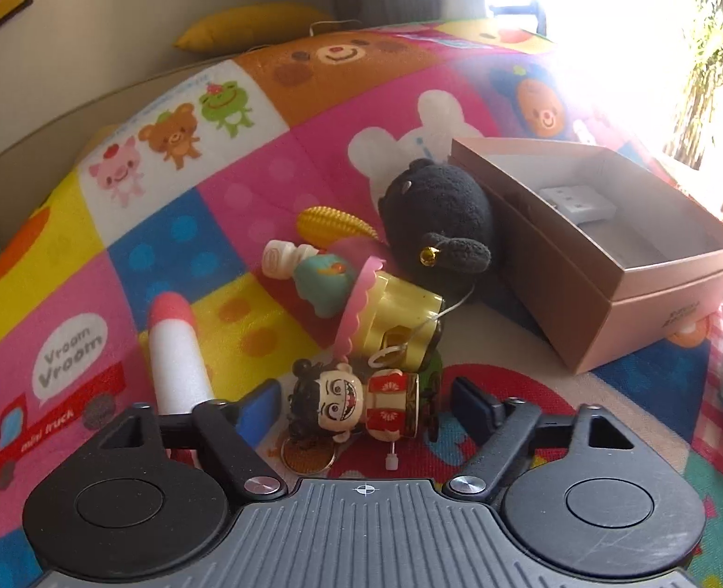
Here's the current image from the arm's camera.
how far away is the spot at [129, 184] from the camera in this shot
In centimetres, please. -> 24.5 cm
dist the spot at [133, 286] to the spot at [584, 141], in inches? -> 21.0 in
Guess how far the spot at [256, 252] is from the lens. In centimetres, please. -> 25.9 cm
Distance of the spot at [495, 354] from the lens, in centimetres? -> 17.6 cm
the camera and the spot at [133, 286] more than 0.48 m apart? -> No
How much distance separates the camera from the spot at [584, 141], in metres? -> 0.365 m
